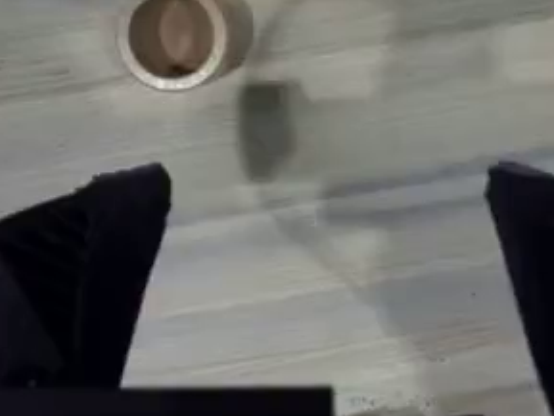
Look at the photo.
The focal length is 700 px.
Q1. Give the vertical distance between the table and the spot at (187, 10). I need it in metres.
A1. 0.042

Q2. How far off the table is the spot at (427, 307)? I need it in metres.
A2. 0.000

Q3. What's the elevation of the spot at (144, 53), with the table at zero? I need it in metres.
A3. 0.049

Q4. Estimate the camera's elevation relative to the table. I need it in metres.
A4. 0.423

